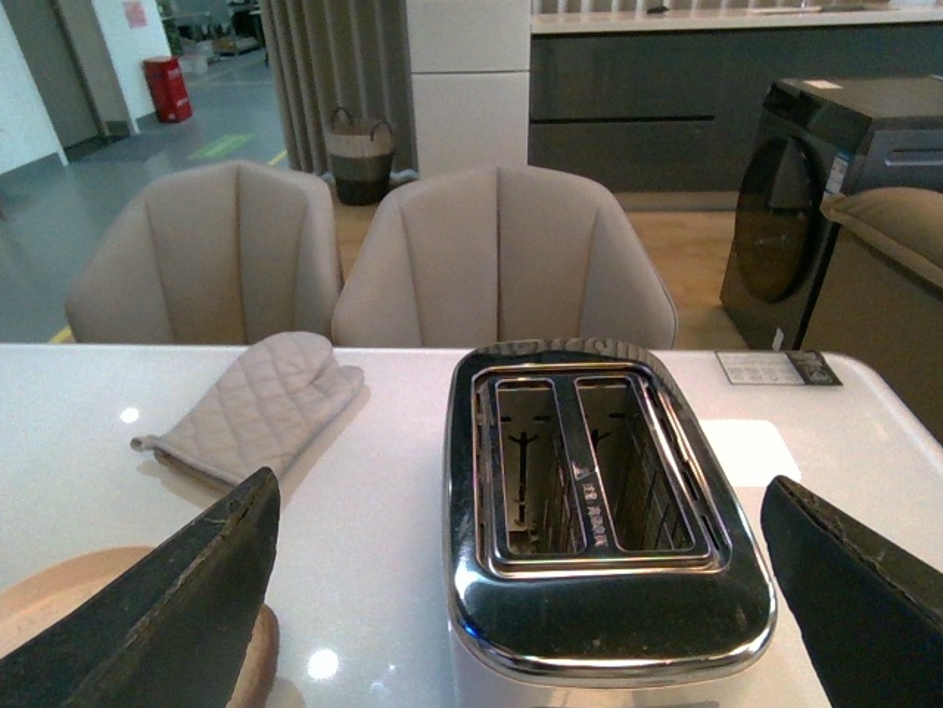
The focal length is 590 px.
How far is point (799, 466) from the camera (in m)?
0.590
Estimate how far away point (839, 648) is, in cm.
8.2
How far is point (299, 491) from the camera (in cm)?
56.7
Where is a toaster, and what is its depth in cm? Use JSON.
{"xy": [604, 592], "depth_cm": 25.8}
